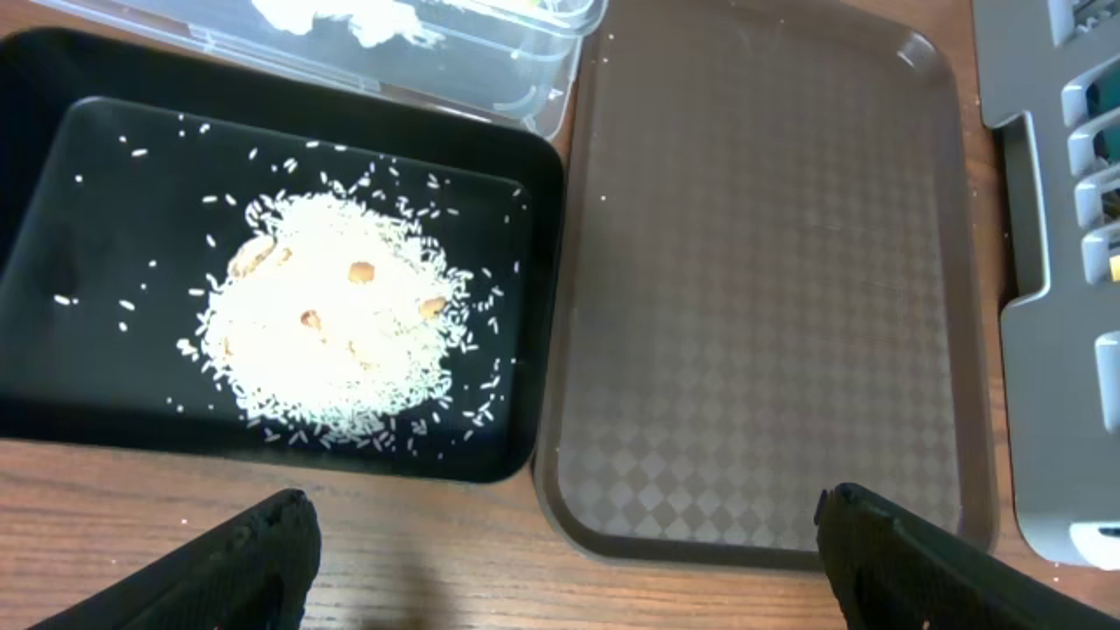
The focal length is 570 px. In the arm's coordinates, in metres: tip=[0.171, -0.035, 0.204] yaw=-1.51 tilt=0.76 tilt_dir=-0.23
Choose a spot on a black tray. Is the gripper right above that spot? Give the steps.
Black tray: at (91, 88)
Going straight down, the gripper lands at: (463, 485)
Gap right in the image ≈ -0.198 m
Gap up in the image ≈ 0.195 m
Image right, in the arm's axes = (cos(yaw), sin(yaw)) = (cos(-1.51), sin(-1.51)) = (0.061, -0.998)
Image up, in the arm's axes = (-sin(yaw), cos(yaw)) = (0.998, 0.061)
Move = gap right × image right + gap up × image up = -0.198 × (0.061, -0.998) + 0.195 × (0.998, 0.061) = (0.183, 0.209) m
Goal = tip + move = (0.171, -0.035) + (0.183, 0.209) = (0.354, 0.174) m
Distance to move = √(0.183² + 0.209²) = 0.278 m
Lined up (within 0.02 m)? 0.278 ≥ 0.02, so no
